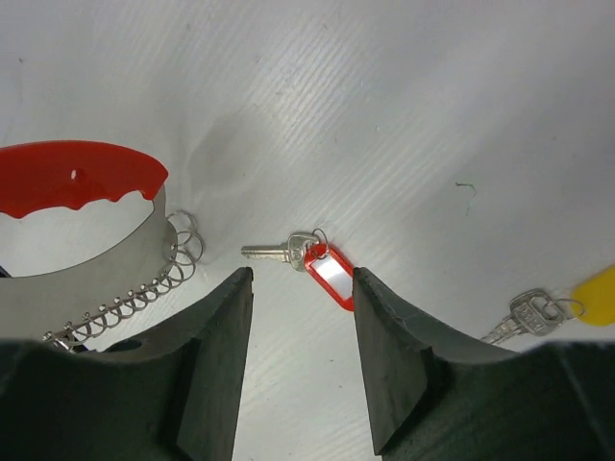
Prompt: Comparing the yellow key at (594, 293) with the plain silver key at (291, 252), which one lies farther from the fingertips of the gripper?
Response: yellow key

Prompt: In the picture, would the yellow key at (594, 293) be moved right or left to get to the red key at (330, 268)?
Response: left

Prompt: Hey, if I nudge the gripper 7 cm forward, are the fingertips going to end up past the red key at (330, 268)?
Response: Yes

